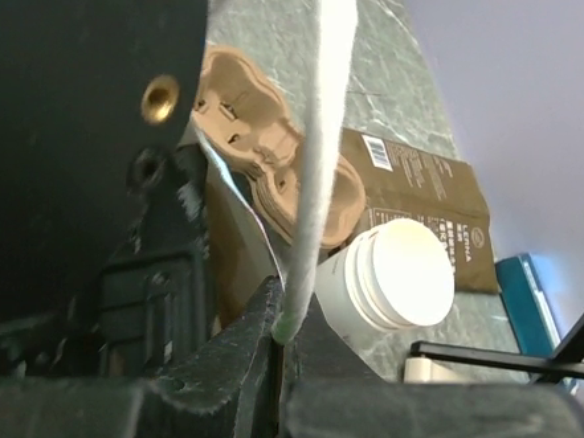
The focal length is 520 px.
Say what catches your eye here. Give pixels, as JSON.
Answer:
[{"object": "thin white sheet", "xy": [322, 109]}]

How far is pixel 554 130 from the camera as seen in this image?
26.29 inches

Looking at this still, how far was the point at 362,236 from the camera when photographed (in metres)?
0.426

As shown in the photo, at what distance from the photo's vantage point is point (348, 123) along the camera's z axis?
648 millimetres

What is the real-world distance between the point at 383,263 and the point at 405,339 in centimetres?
21.6

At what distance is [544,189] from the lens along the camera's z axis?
2.257 ft

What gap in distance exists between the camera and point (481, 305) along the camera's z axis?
2.218 ft

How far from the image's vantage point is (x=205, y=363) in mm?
86

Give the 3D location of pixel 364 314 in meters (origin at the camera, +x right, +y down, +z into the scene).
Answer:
(0.058, 0.075, 0.410)

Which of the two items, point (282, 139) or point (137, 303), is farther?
point (282, 139)

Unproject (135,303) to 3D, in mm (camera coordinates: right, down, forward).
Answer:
(-41, 22, 137)

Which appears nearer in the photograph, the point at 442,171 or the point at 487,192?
the point at 442,171

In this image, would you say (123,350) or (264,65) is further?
(264,65)

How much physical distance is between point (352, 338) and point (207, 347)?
0.462 m

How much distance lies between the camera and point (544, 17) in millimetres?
658

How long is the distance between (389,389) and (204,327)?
0.104m

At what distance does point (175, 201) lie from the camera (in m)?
0.167

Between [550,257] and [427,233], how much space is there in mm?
353
